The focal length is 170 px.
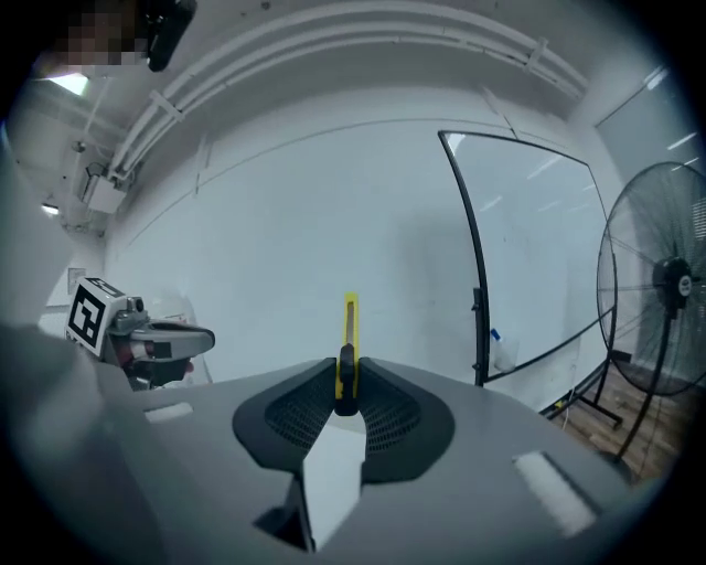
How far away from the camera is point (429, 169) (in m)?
0.739

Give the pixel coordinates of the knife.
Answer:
[349,330]

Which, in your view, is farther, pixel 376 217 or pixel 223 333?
pixel 223 333

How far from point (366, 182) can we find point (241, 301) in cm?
97.0

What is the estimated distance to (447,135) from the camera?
438 mm

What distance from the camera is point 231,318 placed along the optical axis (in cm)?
88.6

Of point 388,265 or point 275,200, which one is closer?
point 388,265

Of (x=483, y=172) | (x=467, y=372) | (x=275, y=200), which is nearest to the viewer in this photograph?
(x=483, y=172)

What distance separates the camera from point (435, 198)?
737 millimetres

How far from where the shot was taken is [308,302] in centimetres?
81.7

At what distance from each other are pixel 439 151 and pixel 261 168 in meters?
1.069

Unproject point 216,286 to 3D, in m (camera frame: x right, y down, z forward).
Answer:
(-0.881, 0.041, 0.905)

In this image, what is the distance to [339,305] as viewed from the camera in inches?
31.36

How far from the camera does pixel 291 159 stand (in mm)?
840

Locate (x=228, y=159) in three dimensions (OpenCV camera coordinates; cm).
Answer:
(-93.2, -90.7, 91.6)

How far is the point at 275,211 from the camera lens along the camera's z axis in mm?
848

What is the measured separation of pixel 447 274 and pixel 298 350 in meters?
0.842

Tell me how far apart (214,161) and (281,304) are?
4.323 ft
